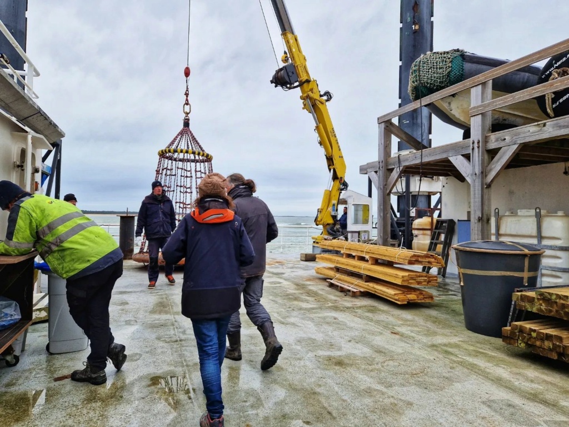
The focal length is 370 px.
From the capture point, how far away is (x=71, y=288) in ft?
8.91

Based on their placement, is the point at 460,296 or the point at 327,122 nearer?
the point at 460,296

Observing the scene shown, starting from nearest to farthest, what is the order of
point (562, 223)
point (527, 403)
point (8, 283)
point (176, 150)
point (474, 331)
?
1. point (527, 403)
2. point (8, 283)
3. point (474, 331)
4. point (562, 223)
5. point (176, 150)

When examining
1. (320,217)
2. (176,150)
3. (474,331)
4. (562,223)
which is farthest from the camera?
(320,217)

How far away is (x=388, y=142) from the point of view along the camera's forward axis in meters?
7.14

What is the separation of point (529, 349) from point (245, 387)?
2568 mm

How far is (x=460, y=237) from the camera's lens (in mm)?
8164

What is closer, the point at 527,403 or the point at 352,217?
the point at 527,403

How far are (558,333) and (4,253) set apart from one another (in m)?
4.33

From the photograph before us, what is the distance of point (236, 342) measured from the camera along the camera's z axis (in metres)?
3.29

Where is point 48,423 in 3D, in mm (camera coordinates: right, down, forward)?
(-1423, 1266, 2221)

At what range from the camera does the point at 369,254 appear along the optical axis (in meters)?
6.39

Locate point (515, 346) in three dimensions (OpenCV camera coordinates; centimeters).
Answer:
(228, 131, 364)

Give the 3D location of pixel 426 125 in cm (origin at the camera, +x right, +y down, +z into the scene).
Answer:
(555, -342, 1438)

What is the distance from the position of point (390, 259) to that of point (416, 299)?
739 millimetres

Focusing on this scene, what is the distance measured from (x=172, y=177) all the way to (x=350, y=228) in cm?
569

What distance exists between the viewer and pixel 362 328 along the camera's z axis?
14.2ft

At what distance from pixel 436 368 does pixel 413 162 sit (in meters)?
4.12

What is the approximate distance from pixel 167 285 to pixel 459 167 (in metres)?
5.36

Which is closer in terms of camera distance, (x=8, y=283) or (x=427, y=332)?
(x=8, y=283)

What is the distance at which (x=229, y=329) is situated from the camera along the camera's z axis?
10.7 ft

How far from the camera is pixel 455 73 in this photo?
251 inches

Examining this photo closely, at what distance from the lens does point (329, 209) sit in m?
10.6
